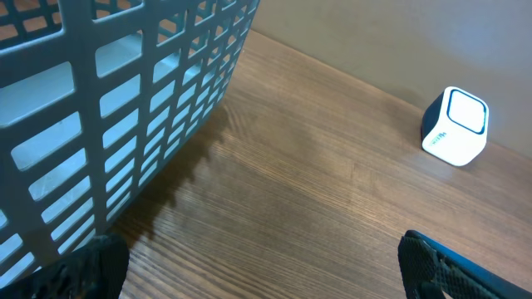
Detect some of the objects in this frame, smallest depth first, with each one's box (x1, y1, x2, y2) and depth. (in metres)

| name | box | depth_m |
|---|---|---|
| gray plastic basket | [0, 0, 259, 287] | 0.109 |
| white and black cube | [421, 87, 489, 166] | 0.460 |

